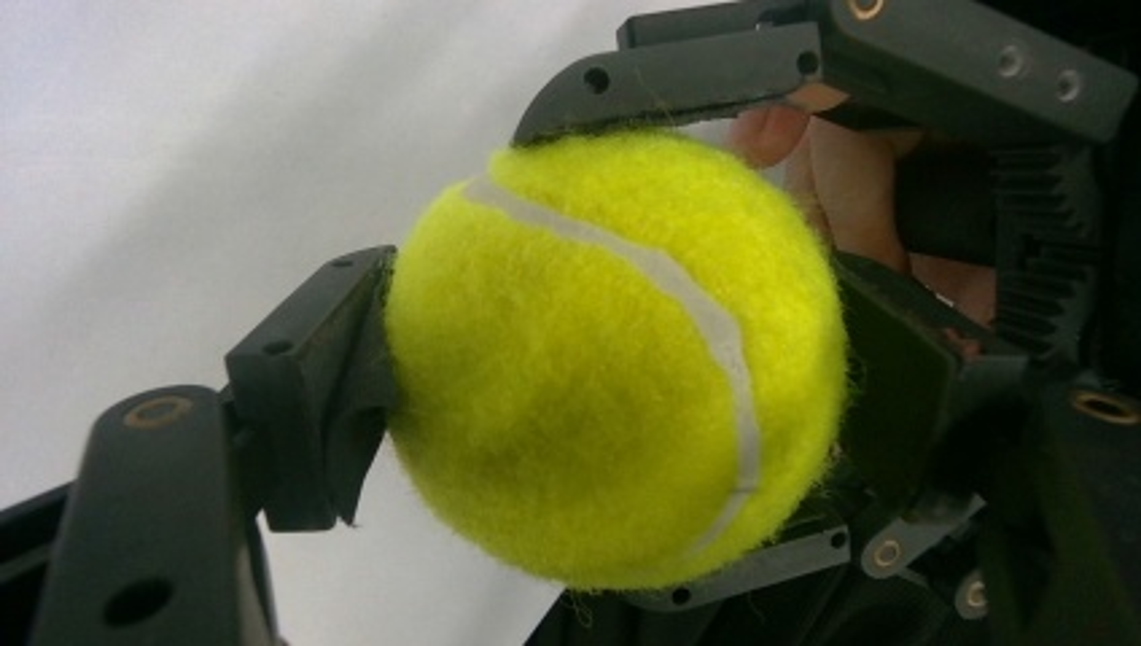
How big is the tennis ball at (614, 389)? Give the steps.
Physical span ≈ 6.3 cm
Endpoints: (614, 135), (614, 588)
Span in the image = 588 - 135 = 453 px
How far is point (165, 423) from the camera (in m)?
0.07
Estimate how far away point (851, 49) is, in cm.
8.2
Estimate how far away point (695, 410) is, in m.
0.07
